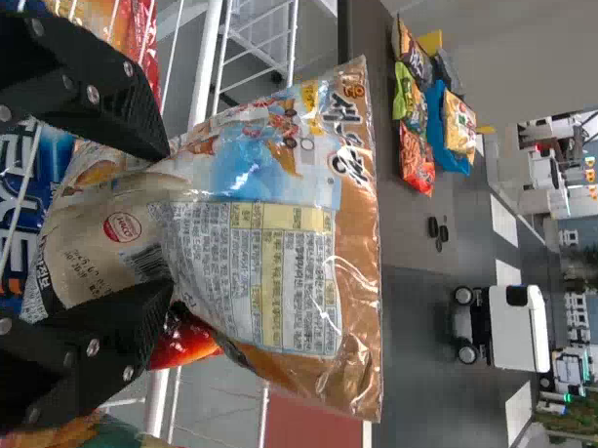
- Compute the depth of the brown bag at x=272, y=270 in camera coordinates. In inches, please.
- about 5.9 in
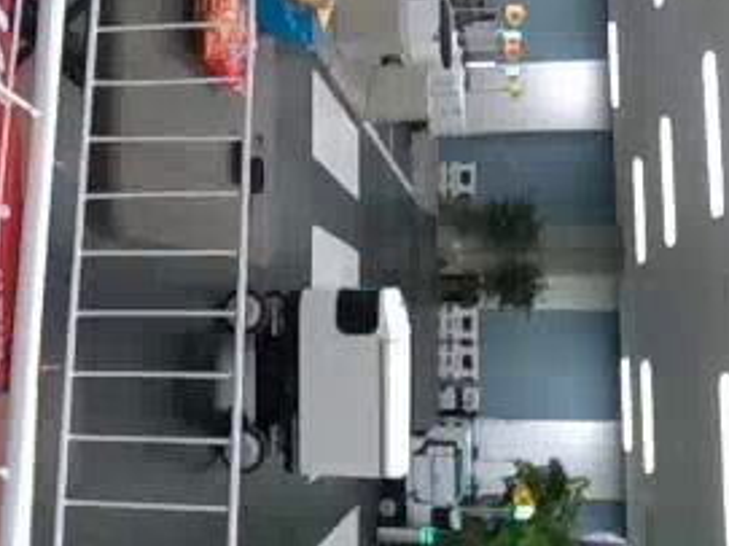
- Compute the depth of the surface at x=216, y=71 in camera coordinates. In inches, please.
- about 52.6 in
